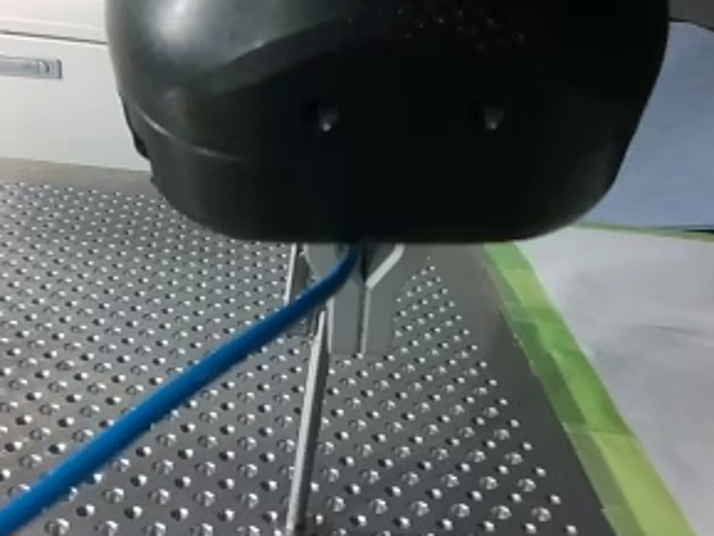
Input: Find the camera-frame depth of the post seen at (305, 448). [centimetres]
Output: 29.8 cm
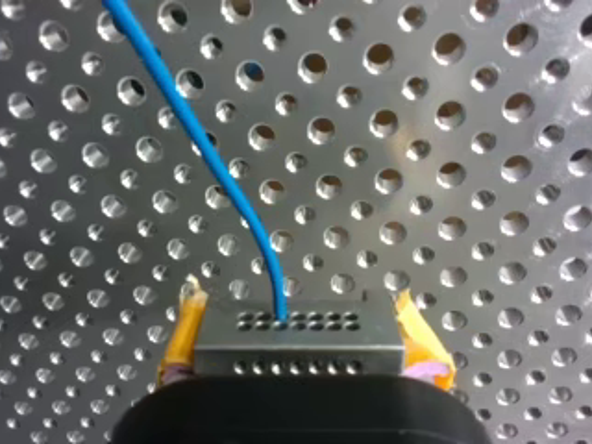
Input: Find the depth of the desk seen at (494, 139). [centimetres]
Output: 17.8 cm
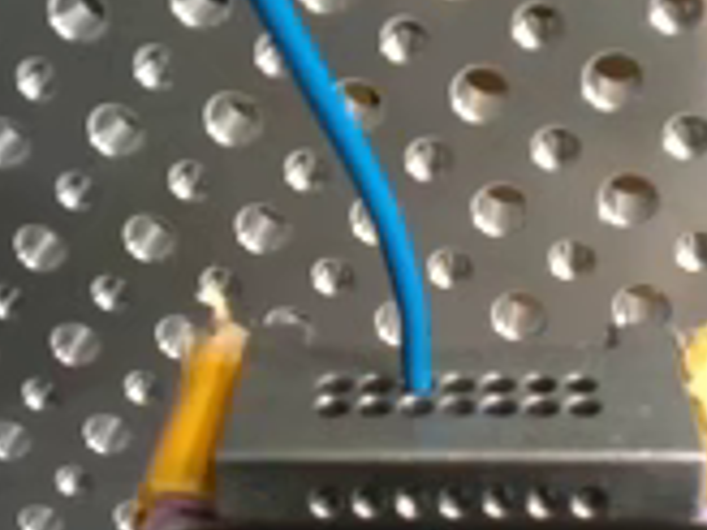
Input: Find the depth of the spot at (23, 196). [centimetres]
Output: 22.1 cm
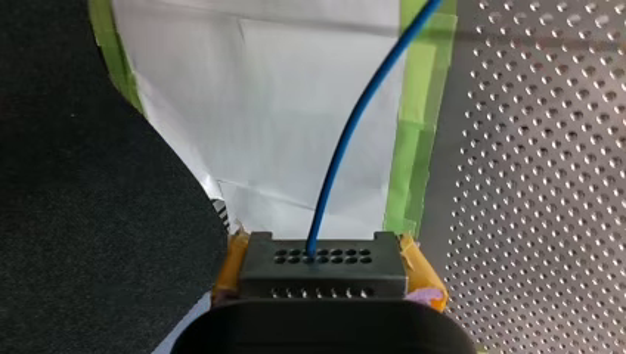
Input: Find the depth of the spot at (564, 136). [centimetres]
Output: 40.5 cm
